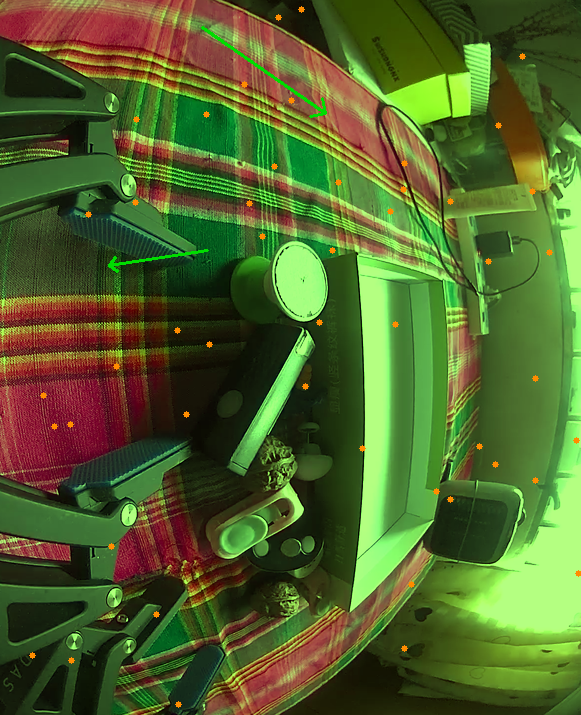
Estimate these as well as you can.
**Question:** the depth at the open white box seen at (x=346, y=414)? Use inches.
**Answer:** ~6.1 inches

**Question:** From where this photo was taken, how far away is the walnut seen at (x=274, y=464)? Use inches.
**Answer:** ~5.0 inches

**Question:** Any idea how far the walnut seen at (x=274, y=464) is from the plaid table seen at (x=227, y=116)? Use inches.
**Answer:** ~7.1 inches

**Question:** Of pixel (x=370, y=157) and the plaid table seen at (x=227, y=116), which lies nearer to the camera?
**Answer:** the plaid table seen at (x=227, y=116)

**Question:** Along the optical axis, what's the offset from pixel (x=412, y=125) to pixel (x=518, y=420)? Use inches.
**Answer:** ~8.2 inches

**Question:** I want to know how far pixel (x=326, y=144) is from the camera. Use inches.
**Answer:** ~7.3 inches

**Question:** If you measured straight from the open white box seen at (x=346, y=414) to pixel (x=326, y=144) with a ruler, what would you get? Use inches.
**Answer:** ~7.5 inches

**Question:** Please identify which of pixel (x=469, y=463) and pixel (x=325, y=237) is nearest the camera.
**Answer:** pixel (x=325, y=237)

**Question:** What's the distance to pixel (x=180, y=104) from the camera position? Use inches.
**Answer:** ~4.3 inches

